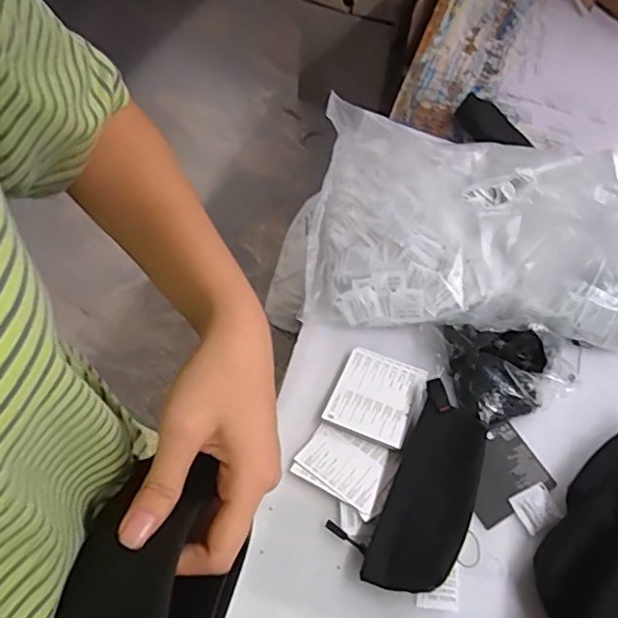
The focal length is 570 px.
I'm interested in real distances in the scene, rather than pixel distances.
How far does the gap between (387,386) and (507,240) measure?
0.748 feet

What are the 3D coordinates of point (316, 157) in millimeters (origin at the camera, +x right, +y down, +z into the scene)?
(34, -550, 2072)

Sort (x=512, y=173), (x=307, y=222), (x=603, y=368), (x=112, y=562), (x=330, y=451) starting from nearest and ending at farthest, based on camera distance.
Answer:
(x=112, y=562)
(x=330, y=451)
(x=512, y=173)
(x=603, y=368)
(x=307, y=222)

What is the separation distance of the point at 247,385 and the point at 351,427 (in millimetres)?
319

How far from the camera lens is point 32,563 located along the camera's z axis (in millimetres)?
246

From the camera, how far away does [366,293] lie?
0.669 metres

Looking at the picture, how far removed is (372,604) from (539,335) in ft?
1.157

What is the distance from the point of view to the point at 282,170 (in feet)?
7.086

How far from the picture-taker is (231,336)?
31.1 cm

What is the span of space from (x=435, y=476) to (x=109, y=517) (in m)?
0.336

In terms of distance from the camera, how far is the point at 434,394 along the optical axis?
60.9cm

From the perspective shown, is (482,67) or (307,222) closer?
(482,67)

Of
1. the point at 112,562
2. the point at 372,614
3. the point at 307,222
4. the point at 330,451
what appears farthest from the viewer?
the point at 307,222

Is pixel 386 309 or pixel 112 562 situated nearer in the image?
pixel 112 562

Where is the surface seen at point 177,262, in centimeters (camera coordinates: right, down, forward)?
(-7.7, -2.8, 35.1)

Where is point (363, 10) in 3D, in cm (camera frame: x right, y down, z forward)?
(20.1, -106.8, 202.1)

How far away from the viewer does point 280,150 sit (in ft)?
7.245

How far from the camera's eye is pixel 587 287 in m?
0.668

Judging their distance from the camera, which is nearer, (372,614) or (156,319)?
(372,614)

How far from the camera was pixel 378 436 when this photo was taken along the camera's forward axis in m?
0.591

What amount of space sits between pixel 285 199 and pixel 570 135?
1228 millimetres

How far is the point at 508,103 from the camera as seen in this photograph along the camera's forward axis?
1.066 metres

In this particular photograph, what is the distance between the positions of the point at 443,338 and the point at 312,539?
27.1 centimetres
